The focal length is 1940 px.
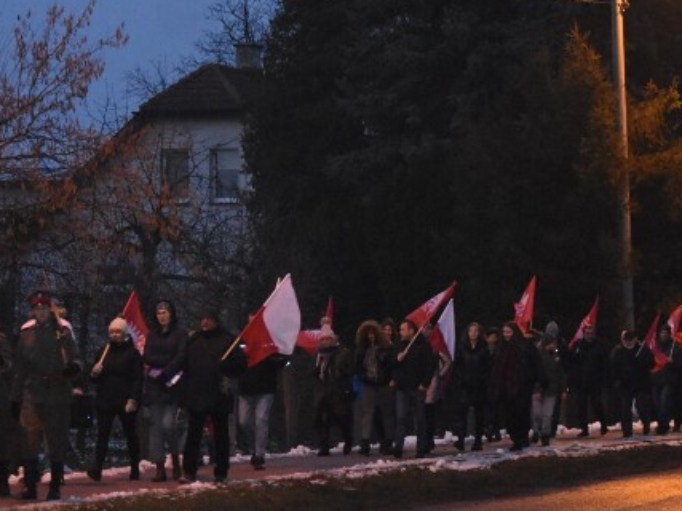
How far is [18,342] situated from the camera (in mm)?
17557

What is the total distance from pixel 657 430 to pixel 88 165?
1270 cm

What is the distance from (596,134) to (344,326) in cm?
1169

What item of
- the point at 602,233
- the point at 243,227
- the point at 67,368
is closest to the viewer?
the point at 67,368

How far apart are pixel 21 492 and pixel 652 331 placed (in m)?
17.4

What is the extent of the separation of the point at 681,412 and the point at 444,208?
17.2m

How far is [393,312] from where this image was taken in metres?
49.0

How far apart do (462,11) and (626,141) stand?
17.9 metres

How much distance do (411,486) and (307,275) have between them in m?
24.5

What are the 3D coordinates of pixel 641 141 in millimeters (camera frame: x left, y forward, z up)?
(-6255, 40868, 2378)

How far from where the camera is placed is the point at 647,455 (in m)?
26.2

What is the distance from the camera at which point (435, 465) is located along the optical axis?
74.9ft

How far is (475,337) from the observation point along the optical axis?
26546 millimetres

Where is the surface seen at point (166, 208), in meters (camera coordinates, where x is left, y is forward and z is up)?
(2.43, 27.07, 0.66)

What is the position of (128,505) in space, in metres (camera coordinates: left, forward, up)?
(1.87, 17.05, -2.21)

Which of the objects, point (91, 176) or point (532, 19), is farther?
point (532, 19)

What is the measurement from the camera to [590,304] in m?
40.7

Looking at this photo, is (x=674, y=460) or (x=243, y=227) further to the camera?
(x=243, y=227)

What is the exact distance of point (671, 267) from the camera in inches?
1665

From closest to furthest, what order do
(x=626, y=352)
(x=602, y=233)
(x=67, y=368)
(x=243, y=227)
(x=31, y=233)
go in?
(x=67, y=368) → (x=31, y=233) → (x=626, y=352) → (x=602, y=233) → (x=243, y=227)

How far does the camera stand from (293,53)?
211 feet

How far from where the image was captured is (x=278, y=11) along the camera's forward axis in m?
67.3

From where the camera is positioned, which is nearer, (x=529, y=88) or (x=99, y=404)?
(x=99, y=404)
